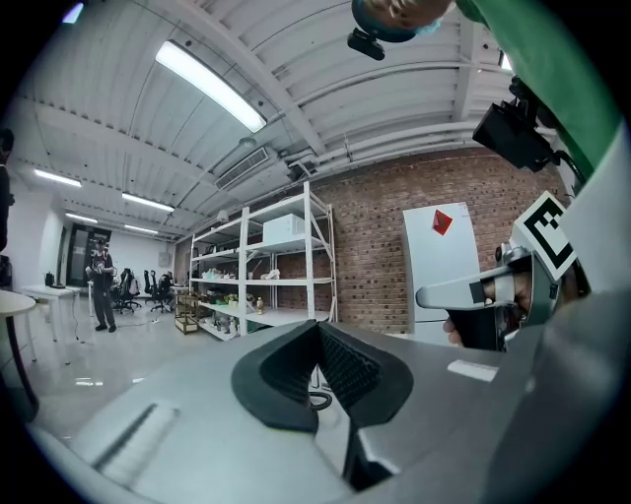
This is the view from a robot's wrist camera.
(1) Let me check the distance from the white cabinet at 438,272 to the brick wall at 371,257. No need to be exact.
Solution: Around 3 feet.
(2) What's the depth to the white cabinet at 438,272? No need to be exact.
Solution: Around 3 feet.
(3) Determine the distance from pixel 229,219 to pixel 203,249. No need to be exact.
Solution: Around 3 feet.
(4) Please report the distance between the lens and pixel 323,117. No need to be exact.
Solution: Around 5 feet.
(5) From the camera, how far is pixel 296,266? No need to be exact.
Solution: Around 7 feet.
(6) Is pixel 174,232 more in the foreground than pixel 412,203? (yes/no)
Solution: No.
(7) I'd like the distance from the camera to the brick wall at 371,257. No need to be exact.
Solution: Around 6 feet.
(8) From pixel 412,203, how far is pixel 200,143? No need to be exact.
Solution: Around 10 feet.
